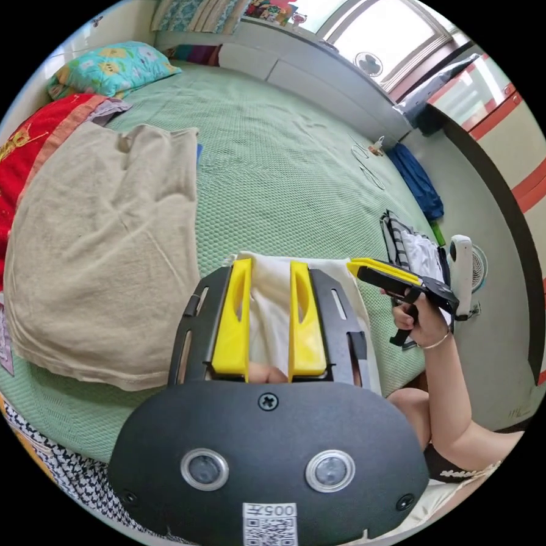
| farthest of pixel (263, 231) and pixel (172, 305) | Pixel (263, 231). |
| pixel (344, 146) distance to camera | 0.74 metres. |
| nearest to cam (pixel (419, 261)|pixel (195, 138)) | Pixel (195, 138). |
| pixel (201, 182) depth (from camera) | 0.28 metres. |
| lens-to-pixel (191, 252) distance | 0.19 metres. |
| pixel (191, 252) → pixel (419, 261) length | 0.64 metres. |
